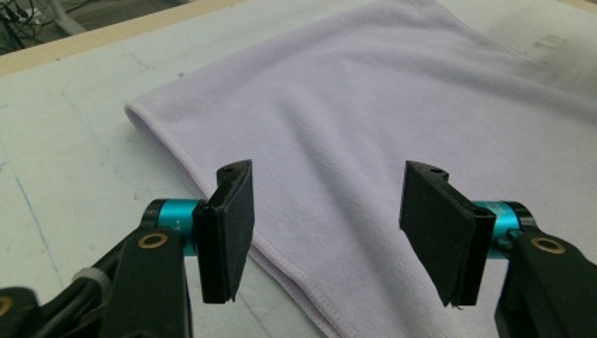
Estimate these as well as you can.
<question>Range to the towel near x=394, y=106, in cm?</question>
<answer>Around 27.7 cm</answer>
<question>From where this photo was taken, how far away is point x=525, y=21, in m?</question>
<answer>Around 0.406 m</answer>
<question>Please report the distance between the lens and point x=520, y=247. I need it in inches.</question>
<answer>Around 2.6 in</answer>
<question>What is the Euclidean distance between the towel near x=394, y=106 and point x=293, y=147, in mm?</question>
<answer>Around 106 mm</answer>
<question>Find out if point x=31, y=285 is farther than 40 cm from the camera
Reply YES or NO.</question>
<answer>NO</answer>
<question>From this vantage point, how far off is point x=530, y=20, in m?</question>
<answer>Around 0.411 m</answer>
